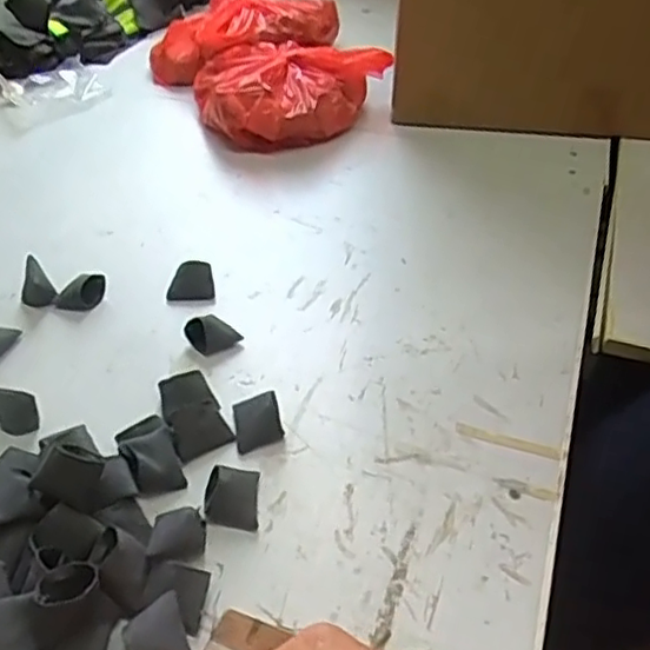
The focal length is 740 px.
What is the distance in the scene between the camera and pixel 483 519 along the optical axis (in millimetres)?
512

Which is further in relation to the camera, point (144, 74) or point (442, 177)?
point (144, 74)

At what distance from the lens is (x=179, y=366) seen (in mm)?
615

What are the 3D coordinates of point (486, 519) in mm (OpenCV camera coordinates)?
(110, 132, 512)

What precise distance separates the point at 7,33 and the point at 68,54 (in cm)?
9.1

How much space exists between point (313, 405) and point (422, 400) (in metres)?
0.086

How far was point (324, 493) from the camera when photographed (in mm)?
528

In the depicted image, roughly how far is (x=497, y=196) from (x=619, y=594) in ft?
1.367

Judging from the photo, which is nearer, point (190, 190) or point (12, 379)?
point (12, 379)

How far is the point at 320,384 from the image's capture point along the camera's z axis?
60.3 cm

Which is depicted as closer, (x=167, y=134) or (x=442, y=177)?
(x=442, y=177)

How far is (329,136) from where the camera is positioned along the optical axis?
0.887m

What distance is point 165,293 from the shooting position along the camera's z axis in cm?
68.0

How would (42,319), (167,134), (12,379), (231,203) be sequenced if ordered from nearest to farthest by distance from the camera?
(12,379)
(42,319)
(231,203)
(167,134)

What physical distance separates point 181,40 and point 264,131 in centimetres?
26.6

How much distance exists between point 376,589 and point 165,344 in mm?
277

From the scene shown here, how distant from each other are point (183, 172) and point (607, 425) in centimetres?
52.5

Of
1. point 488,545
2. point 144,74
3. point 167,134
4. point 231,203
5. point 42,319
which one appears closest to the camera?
point 488,545

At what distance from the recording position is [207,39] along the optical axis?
96.9 centimetres

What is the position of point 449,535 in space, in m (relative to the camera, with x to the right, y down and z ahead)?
(0.083, 0.140, 0.503)

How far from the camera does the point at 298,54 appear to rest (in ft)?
2.966

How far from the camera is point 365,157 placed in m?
0.852

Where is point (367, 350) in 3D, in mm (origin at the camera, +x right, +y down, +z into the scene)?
(36, 21, 631)
